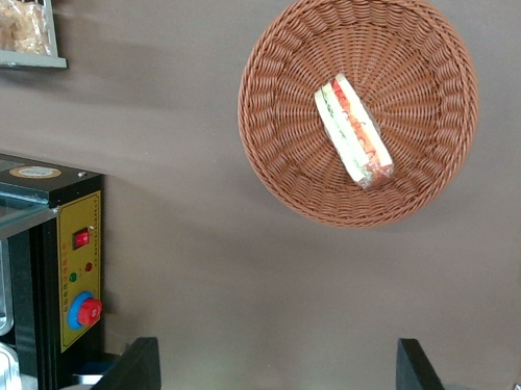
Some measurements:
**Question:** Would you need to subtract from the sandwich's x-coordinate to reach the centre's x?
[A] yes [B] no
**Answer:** A

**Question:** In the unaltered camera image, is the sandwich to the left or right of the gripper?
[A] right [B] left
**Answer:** A

